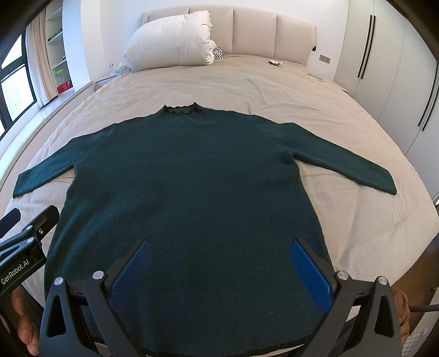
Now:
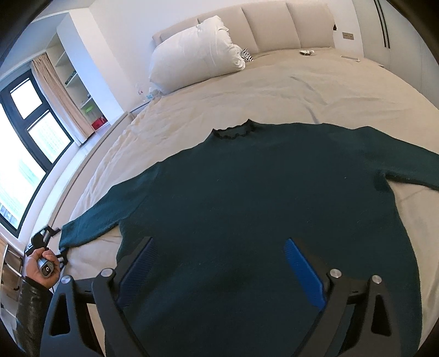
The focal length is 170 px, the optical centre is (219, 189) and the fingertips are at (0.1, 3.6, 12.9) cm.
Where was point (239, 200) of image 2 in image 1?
[169, 154]
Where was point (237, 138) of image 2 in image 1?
[181, 114]
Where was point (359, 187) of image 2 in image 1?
[265, 159]
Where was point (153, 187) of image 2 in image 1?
[106, 142]
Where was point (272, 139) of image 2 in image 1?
[207, 119]
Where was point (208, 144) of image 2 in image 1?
[158, 116]
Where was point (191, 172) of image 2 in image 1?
[139, 133]
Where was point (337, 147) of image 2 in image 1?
[256, 132]
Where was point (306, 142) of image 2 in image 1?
[232, 124]
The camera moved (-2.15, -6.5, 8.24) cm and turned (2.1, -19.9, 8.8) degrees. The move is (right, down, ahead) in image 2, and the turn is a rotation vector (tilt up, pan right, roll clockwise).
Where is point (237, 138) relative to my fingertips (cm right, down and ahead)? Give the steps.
Match in image 1: (181, 114)
Lens distortion: too large to triangulate
Estimated depth ≈ 33.5 cm
Right of the camera ≈ 3.8 cm
Down from the camera ≈ -10.5 cm
Offset = (right, down, depth) - fingertips = (3.8, -10.5, 33.5) - (0.1, 3.6, 12.9) = (3.7, -14.1, 20.6) cm
Between the fingers? no
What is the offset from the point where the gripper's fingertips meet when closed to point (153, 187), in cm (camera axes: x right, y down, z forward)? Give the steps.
Match in image 1: (106, 142)
Lens distortion: too large to triangulate
Estimated depth ≈ 32.4 cm
Right of the camera ≈ -13.3 cm
Down from the camera ≈ -0.5 cm
Offset = (right, down, depth) - fingertips = (-13.3, -0.5, 32.4) - (0.1, 3.6, 12.9) = (-13.4, -4.1, 19.5) cm
Between the fingers? no
